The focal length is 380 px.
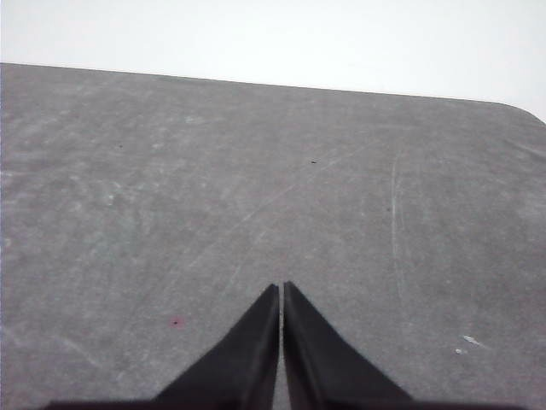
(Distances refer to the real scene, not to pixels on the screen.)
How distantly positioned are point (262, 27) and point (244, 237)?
0.449m

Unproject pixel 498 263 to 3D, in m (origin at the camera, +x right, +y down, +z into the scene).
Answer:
(0.180, 0.049, 0.320)

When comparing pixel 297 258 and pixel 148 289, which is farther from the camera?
pixel 297 258

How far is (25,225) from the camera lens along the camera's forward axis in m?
0.320

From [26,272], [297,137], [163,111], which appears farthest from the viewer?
[163,111]

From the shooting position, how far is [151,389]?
211 mm

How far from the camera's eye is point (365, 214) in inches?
14.48

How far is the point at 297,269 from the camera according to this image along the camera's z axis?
0.980 feet

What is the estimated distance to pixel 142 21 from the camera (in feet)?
2.121

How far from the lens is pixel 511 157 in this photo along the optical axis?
49.8 cm

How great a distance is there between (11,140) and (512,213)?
0.549m

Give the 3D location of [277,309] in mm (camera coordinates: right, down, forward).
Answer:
(-1, 29, 106)

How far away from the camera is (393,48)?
64.7 centimetres

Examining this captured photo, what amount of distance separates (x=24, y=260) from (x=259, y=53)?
19.87 inches

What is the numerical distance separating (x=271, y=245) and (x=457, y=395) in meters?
0.165

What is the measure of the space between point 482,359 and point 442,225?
142mm

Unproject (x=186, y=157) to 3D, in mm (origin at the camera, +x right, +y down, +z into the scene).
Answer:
(-107, -53, 440)

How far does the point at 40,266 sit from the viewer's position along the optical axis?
0.283 m

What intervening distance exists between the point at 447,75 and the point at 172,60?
1.560 feet

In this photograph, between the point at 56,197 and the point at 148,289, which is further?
the point at 56,197

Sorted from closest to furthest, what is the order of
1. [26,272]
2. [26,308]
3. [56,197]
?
[26,308]
[26,272]
[56,197]

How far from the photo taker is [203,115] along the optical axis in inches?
21.58

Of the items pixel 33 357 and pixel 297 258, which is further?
pixel 297 258
